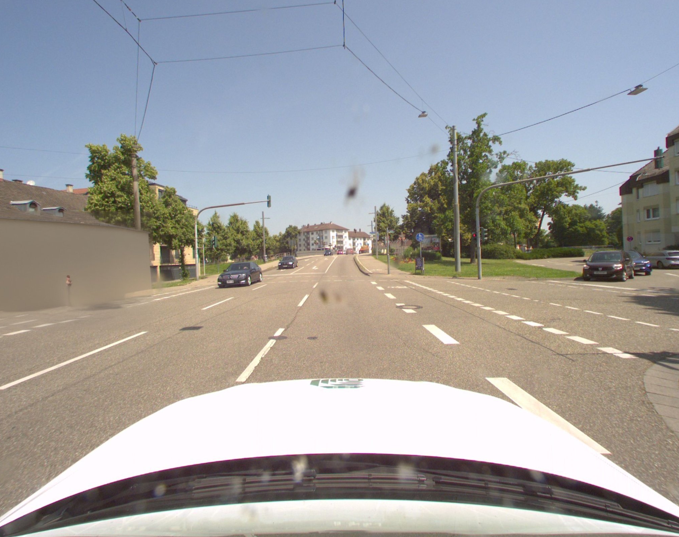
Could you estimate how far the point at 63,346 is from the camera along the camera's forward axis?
6401 millimetres

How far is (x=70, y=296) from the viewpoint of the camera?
2671 centimetres

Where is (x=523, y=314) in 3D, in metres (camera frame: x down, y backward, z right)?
(1.12, -8.39, 4.64)

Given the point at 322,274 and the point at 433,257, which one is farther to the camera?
the point at 433,257

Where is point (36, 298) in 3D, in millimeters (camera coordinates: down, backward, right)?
(2219, -24206, -22910)

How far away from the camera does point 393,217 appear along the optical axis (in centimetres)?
5936

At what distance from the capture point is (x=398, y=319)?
802 centimetres

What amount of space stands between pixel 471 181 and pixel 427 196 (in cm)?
2282

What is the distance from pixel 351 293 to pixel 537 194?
6116cm

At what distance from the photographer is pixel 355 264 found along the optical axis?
41.5 m

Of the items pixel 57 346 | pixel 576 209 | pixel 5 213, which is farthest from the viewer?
pixel 576 209

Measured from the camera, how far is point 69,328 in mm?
8322

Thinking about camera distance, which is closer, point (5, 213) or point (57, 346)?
point (57, 346)

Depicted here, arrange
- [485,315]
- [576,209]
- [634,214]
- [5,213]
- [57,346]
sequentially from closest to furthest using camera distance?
1. [57,346]
2. [485,315]
3. [5,213]
4. [634,214]
5. [576,209]

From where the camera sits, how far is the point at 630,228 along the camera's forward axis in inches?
1670

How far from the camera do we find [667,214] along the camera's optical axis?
35837 mm

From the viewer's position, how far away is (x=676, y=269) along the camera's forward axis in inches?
950

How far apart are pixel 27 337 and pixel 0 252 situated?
90.0 feet

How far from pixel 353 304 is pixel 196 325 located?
477cm

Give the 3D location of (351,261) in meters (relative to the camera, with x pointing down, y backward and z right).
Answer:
(-1.03, -47.68, 1.64)

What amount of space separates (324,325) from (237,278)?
41.4ft

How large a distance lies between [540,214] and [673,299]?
6667 centimetres

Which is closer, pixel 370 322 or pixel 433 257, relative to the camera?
pixel 370 322
